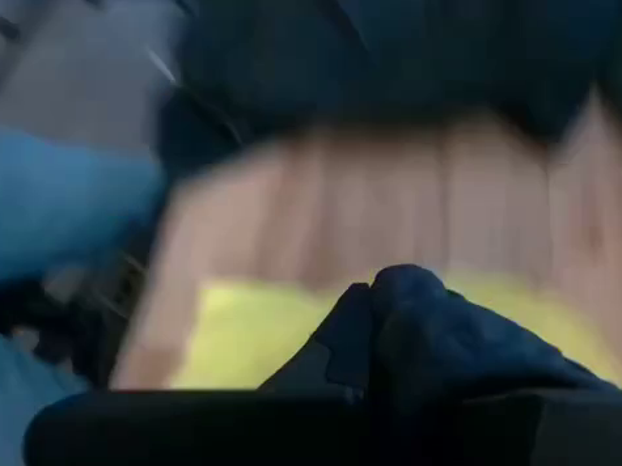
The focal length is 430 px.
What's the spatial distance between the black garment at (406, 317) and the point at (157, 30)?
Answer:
187.8 cm
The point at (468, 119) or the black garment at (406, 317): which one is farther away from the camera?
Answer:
the point at (468, 119)
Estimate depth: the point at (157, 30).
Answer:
167.1 cm
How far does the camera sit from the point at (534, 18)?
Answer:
38.0 cm
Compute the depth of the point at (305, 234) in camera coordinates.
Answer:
40.1 cm
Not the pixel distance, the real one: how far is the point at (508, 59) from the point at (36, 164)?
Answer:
59.8 cm
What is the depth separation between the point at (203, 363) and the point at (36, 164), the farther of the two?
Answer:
24.4 cm
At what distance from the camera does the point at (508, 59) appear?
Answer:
38.4 cm
